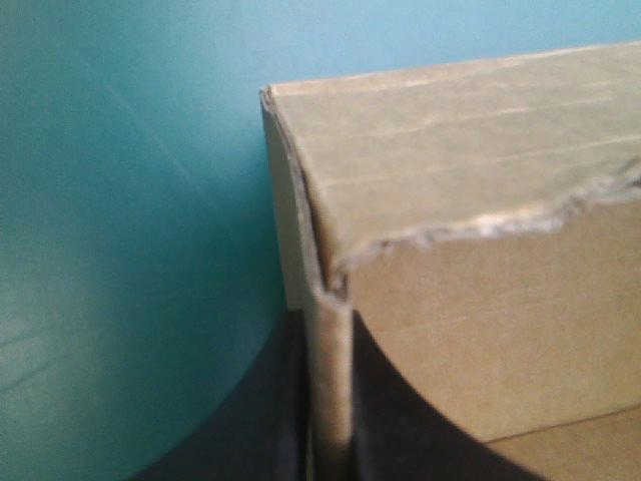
Prompt: Find the depth of the spot at (143, 79). [cm] Tell me briefly.
Response: Measured from the camera, the spot at (143, 79) is 20.4 centimetres away.

Prompt: How far is the spot at (377, 20) from me, looking through this camera, in cm? Tell me briefly.
Response: The spot at (377, 20) lies at roughly 21.8 centimetres from the camera.

Prompt: So how far is the spot at (128, 358) from the spot at (93, 70), in cm? Tell me briefly.
Response: Straight-line distance, the spot at (128, 358) to the spot at (93, 70): 12.0 centimetres.

Prompt: So how far away from us is the spot at (128, 358) in this picture, in cm? Tell me briefly.
Response: Seen from the camera, the spot at (128, 358) lies at a depth of 21.1 centimetres.

